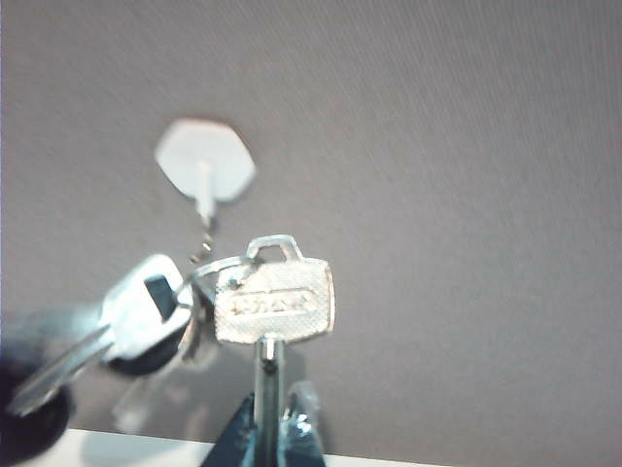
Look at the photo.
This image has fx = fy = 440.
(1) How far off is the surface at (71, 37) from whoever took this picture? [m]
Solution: That's 0.126 m.
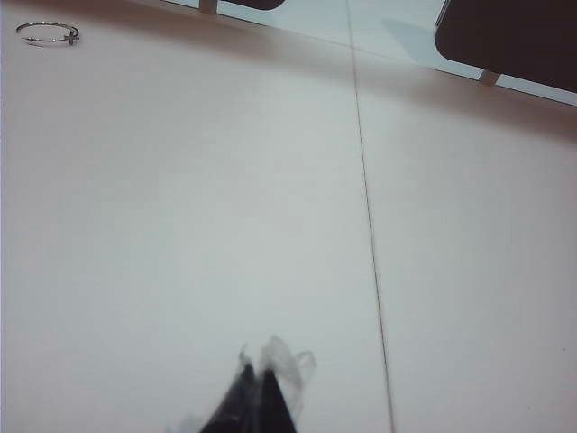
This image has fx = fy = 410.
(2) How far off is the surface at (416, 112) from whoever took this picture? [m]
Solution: That's 0.467 m.
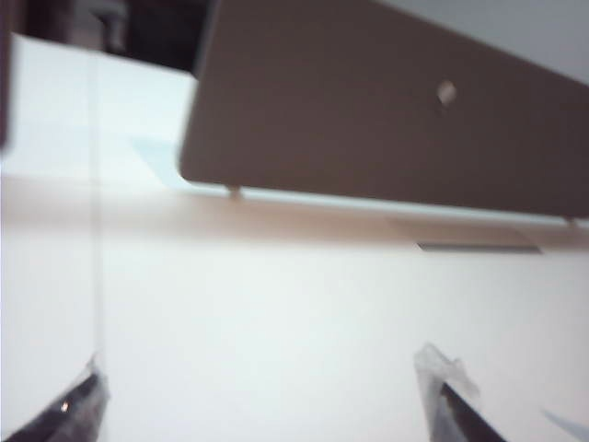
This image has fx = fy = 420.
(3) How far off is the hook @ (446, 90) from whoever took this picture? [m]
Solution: That's 0.710 m.
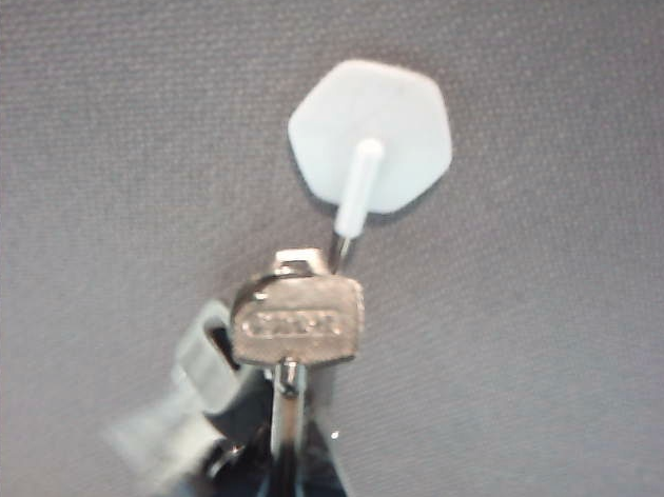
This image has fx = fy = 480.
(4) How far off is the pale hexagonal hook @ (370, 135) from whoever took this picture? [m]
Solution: That's 0.094 m.
